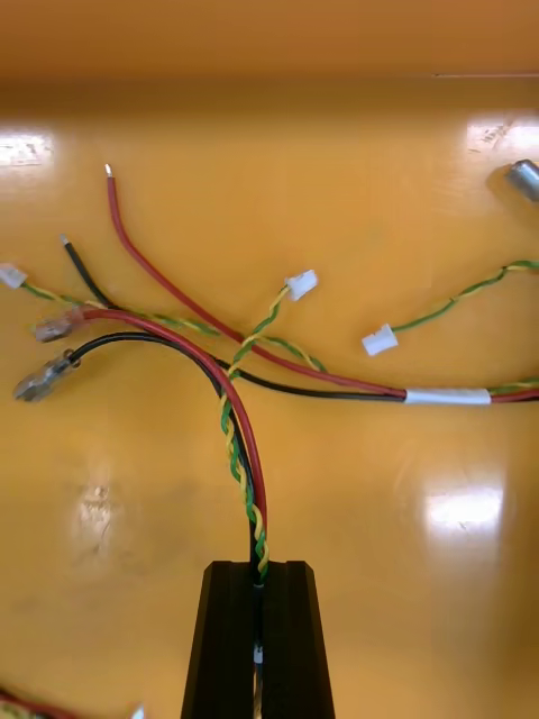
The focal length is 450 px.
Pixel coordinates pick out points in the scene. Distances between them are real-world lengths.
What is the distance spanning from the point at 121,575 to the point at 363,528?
0.265ft

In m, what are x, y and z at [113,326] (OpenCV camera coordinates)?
(-0.039, -0.009, 0.117)

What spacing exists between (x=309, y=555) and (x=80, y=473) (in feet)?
0.25

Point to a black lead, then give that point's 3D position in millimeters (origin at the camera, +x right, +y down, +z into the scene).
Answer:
(314, 392), at (15, 9, 121)

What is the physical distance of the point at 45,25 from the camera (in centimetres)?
7.8

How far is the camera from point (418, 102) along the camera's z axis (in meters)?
0.10

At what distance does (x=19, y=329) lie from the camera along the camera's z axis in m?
0.12

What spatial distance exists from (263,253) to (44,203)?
55 millimetres

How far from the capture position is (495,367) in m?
0.12

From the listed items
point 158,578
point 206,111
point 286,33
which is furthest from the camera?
point 158,578

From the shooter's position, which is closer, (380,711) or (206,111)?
(206,111)

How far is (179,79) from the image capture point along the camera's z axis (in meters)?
0.10

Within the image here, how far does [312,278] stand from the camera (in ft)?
0.37

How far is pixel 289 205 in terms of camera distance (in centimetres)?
10.8

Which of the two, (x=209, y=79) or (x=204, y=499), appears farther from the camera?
(x=204, y=499)

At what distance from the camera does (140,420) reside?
127mm

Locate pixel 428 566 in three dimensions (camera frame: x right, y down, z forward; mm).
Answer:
(56, 69, 146)

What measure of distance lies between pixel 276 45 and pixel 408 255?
56mm
